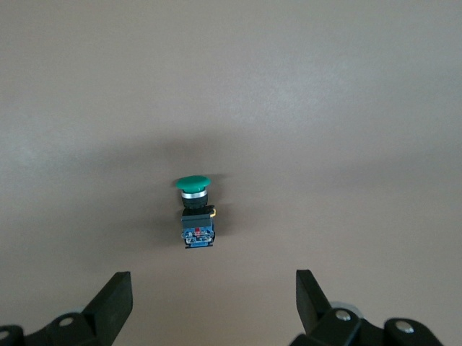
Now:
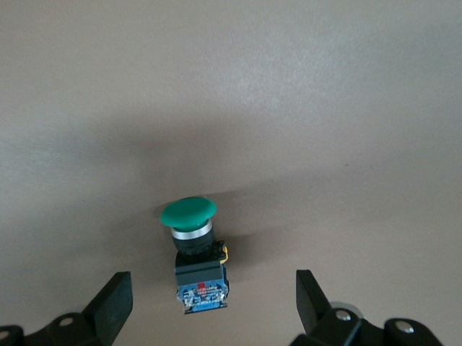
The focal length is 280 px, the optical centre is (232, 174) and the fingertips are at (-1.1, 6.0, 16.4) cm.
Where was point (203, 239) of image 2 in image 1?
[200, 199]
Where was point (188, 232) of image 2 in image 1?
[191, 193]
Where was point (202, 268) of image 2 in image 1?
[198, 218]
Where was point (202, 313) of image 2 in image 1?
[197, 249]
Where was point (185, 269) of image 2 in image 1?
[188, 218]
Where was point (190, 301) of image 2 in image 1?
[189, 240]
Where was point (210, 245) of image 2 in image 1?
[204, 204]
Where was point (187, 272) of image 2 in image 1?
[189, 220]
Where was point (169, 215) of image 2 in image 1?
[180, 183]
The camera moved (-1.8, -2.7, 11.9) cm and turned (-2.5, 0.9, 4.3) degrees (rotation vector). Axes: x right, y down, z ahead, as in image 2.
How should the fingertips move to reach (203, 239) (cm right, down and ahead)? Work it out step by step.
In image 1: (200, 199)
Lens distortion: small
Corrected for the turn = (200, 199) rotated by (2.5, -0.9, -4.3) degrees = (197, 189)
Parallax in y = 189 - 239 = -50 px
Pixels from centre = 189 - 174 = 15 px
Depth = (focal length * move down - pixels from centre * move ahead) / parallax = (280 * (-2.7) - 15 * 11.9) / (-50) = (-756 - 178.5) / (-50) = -934.5 / (-50) = 18.7 cm
Right of the camera = (x - centre x) * depth / focal length = (203 - 232) * 18.7 / 280 = -1.9 cm
Down from the camera = (y - centre y) * depth / focal length = (239 - 174) * 18.7 / 280 = 4.3 cm
Offset = (right, down, depth) - fingertips = (-1.9, 4.3, 18.7) - (-1.1, 6.0, 16.4) = (-0.8, -1.7, 2.3) cm
Between the fingers? no
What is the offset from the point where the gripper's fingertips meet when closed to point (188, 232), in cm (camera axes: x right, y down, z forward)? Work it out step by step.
In image 1: (191, 193)
Lens distortion: small
Corrected for the turn = (191, 193) rotated by (2.5, -0.9, -4.3) degrees = (188, 184)
Parallax in y = 184 - 232 = -48 px
Pixels from centre = 184 - 174 = 10 px
Depth = (focal length * move down - pixels from centre * move ahead) / parallax = (280 * (-2.7) - 10 * 11.9) / (-48) = (-756 - 119) / (-48) = -875 / (-48) = 18.2 cm
Right of the camera = (x - centre x) * depth / focal length = (188 - 232) * 18.2 / 280 = -2.9 cm
Down from the camera = (y - centre y) * depth / focal length = (232 - 174) * 18.2 / 280 = 3.8 cm
Offset = (right, down, depth) - fingertips = (-2.9, 3.8, 18.2) - (-1.1, 6.0, 16.4) = (-1.8, -2.2, 1.8) cm
Between the fingers? no
